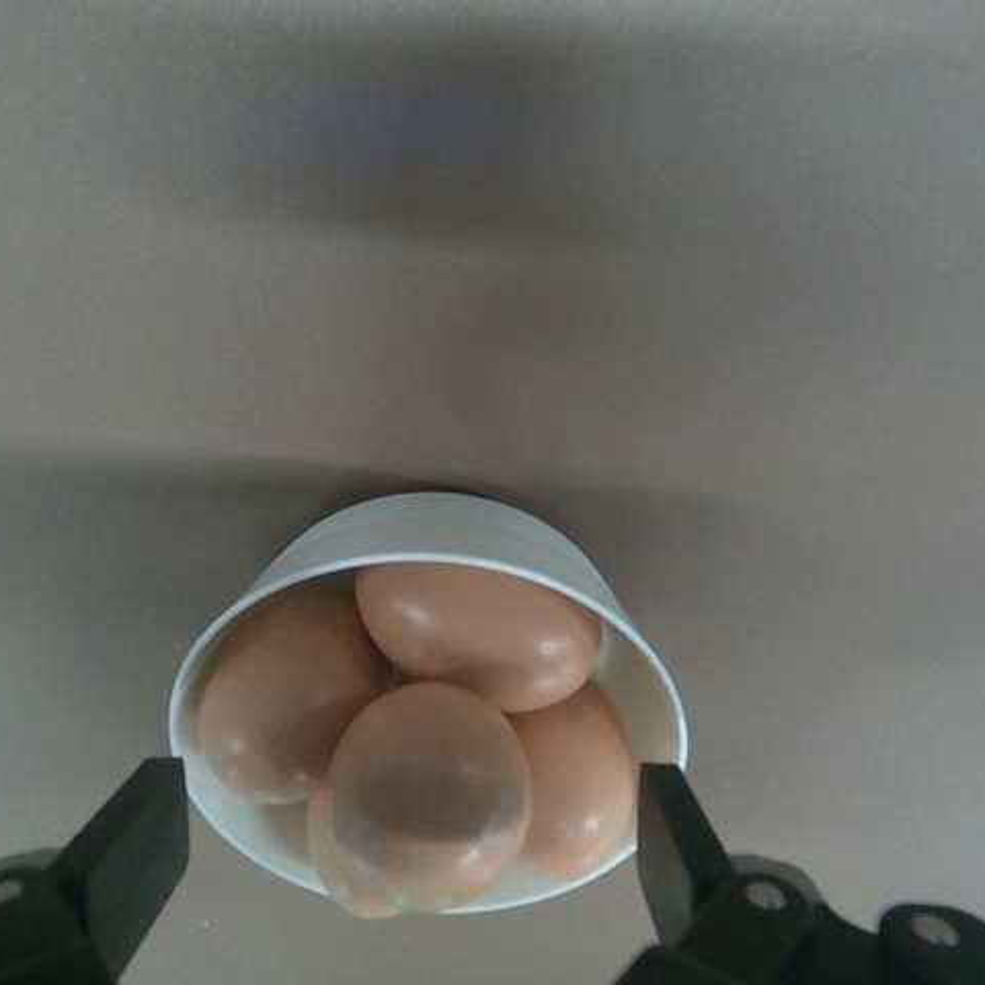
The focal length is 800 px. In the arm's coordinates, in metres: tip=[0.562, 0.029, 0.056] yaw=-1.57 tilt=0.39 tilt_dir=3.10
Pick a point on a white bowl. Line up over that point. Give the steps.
White bowl: at (427, 540)
Spot straight below the gripper: (420, 784)
Error right in the picture ≈ 0.002 m
Error up in the picture ≈ 0.044 m
Picture right, in the arm's axes = (cos(yaw), sin(yaw)) = (cos(-1.57), sin(-1.57)) = (0.001, -1.000)
Picture up, in the arm's axes = (-sin(yaw), cos(yaw)) = (1.000, 0.001)
Move = error right × picture right + error up × picture up = 0.002 × (0.001, -1.000) + 0.044 × (1.000, 0.001) = (0.044, -0.002) m
New position = tip + move = (0.562, 0.029) + (0.044, -0.002) = (0.606, 0.027) m
Length of the move = √(0.044² + (-0.002)²) = 0.044 m
Lined up before the move (within 0.02 m)? 0.044 ≥ 0.02, so no
